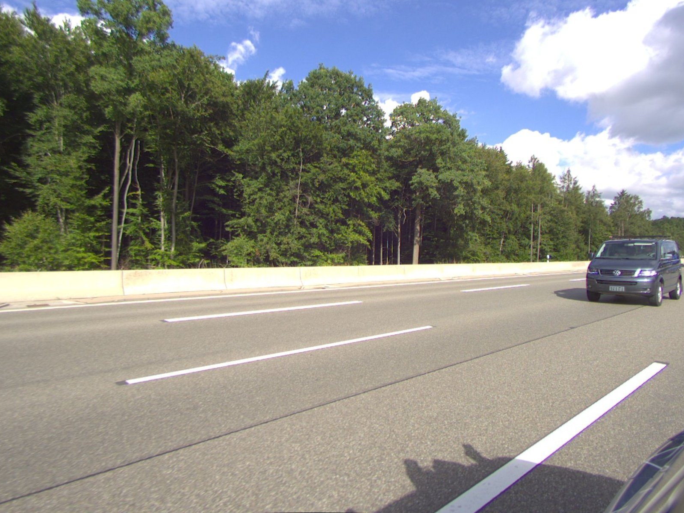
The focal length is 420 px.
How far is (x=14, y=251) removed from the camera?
27.8 meters

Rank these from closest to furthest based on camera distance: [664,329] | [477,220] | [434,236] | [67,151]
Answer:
[664,329], [67,151], [477,220], [434,236]

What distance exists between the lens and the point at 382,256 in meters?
77.3

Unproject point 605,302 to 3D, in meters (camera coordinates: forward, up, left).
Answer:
(13.38, -1.34, -7.97)

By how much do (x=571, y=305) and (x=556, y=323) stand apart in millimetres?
3799

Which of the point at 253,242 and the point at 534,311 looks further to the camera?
the point at 253,242

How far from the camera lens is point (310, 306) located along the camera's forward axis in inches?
442

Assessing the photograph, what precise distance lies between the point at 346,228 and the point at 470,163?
19.4m

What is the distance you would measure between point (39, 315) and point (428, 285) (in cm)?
1460

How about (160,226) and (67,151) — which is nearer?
(67,151)

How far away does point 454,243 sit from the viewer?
64.6m

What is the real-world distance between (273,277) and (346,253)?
117ft

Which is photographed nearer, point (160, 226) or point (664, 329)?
point (664, 329)

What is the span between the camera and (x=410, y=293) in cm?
1540

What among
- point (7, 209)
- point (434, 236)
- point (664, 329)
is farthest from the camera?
point (434, 236)

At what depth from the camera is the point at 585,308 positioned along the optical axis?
11801 mm

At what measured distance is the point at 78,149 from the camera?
3835 centimetres

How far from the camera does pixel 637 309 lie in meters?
11.8

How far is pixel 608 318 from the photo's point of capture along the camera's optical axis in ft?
32.8

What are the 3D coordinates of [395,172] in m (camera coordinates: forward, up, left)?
(61.89, 11.79, -7.63)

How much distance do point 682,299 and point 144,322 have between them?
54.4 ft

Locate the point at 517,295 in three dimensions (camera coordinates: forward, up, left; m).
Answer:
(15.11, -1.29, -6.06)

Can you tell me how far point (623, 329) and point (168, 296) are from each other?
1171 cm
